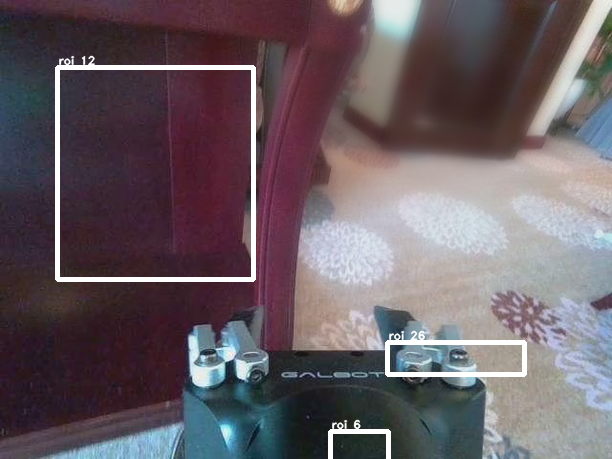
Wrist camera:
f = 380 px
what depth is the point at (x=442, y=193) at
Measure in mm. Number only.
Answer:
1712
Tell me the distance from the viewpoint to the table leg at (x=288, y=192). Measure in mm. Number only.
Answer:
559
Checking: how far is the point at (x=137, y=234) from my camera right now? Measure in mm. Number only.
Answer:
902
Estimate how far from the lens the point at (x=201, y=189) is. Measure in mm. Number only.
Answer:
897
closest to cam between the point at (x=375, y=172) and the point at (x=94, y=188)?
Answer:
point at (x=94, y=188)
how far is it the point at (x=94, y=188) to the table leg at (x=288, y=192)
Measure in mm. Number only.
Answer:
501
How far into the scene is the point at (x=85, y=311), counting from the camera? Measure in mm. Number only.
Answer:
776
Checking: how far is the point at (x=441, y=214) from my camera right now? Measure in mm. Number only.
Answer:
1548
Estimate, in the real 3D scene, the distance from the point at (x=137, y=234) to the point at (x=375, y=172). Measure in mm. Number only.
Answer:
1202
